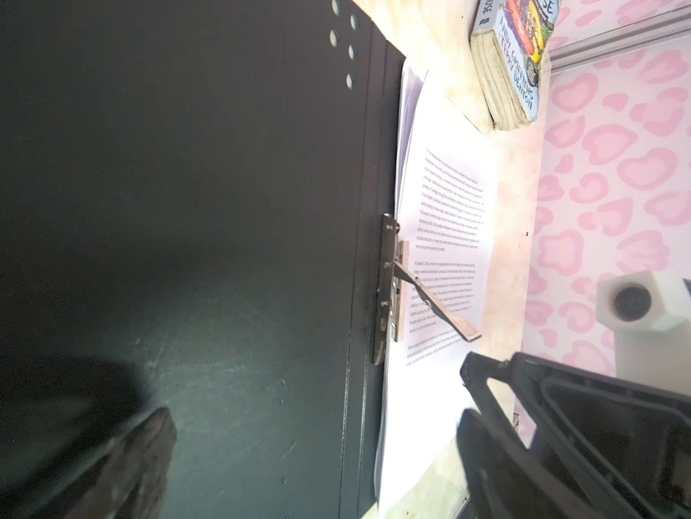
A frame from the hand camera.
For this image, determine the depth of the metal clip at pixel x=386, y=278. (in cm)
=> about 20.2 centimeters
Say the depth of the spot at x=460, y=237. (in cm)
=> about 32.0 centimeters
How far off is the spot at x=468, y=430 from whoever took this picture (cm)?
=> about 9.3 centimeters
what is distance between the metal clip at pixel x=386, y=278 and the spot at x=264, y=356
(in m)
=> about 0.100 meters
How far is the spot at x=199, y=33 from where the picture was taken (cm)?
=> about 9.9 centimeters
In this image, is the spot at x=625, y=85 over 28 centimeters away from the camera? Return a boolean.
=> true
